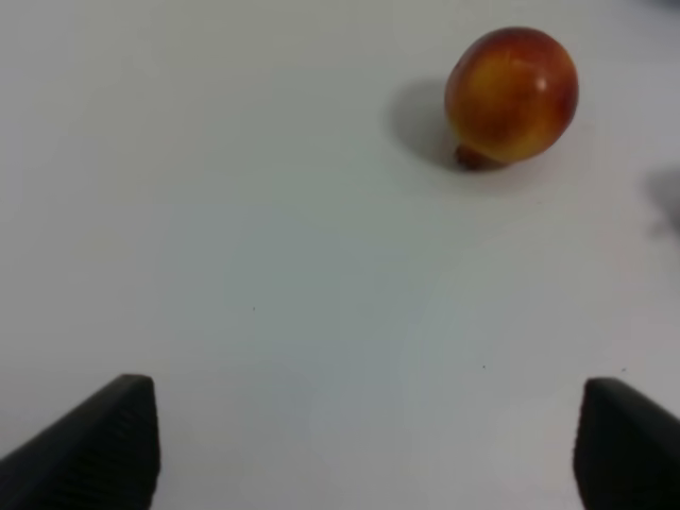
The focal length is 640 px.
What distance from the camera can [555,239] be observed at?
15.49 inches

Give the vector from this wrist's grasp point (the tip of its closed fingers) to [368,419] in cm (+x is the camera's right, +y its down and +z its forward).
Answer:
(0.8, 5.3, 21.2)

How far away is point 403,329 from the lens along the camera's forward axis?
0.361 m

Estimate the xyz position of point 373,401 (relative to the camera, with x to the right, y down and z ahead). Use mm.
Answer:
(15, 75, 341)

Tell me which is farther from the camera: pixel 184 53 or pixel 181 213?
pixel 184 53

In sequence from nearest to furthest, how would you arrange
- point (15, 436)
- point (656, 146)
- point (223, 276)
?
1. point (15, 436)
2. point (223, 276)
3. point (656, 146)

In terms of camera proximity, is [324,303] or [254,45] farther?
[254,45]

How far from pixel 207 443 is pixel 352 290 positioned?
0.114 meters

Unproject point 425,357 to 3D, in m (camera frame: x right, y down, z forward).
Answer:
(0.044, 0.054, 0.354)

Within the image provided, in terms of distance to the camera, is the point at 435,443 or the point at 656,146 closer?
the point at 435,443

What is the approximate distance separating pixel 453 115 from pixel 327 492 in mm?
223

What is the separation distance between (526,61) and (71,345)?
29.2 cm

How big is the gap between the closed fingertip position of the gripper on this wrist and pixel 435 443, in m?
0.221

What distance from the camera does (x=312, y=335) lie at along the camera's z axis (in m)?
0.358

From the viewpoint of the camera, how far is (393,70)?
1.505ft

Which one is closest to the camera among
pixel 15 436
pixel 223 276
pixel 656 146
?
pixel 15 436

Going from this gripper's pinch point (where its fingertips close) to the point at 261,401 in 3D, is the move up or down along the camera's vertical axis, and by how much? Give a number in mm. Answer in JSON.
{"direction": "down", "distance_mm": 45}

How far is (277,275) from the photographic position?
376 mm

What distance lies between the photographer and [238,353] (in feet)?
1.154

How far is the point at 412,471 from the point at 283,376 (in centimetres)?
8.3

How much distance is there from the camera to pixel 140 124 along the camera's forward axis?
1.404 ft

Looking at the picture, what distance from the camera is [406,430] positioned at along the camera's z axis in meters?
0.333

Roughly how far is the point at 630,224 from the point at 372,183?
161 millimetres

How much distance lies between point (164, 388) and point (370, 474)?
0.381 feet

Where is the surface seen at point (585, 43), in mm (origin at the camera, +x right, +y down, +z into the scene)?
(176, -159, 478)

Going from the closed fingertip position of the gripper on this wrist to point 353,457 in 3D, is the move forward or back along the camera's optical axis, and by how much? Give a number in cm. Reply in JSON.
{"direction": "forward", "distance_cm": 20.2}

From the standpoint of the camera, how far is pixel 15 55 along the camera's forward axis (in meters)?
0.455
